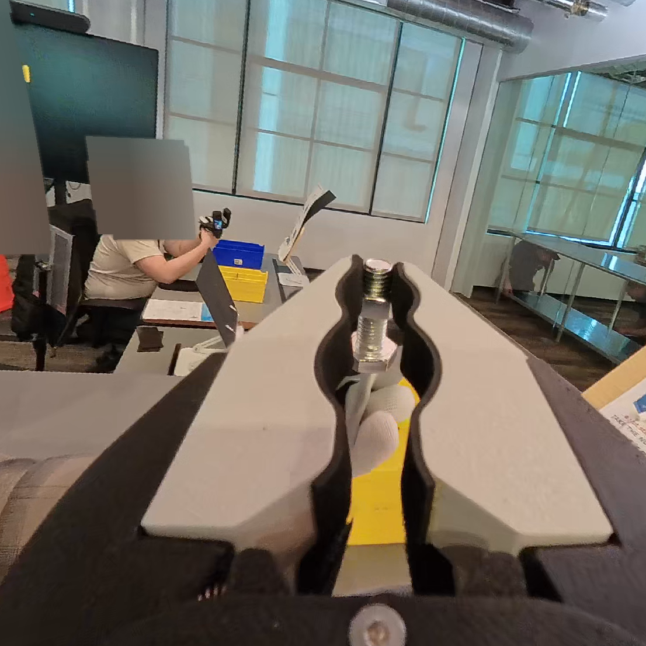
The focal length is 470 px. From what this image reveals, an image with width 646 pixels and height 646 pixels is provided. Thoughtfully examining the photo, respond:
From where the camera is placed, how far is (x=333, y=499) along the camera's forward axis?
7.4 cm

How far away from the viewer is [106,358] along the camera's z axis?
270.9 centimetres

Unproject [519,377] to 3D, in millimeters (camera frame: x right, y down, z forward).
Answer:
(38, 10, 86)

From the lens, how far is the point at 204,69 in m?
4.73

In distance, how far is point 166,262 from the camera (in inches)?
91.70

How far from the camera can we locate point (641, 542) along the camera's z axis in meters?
0.06

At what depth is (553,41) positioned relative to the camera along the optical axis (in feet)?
12.80

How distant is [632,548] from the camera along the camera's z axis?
0.06 m

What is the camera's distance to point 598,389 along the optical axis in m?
0.37

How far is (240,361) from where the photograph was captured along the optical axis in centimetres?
9.5

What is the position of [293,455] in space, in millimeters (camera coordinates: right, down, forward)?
(-4, 21, 75)
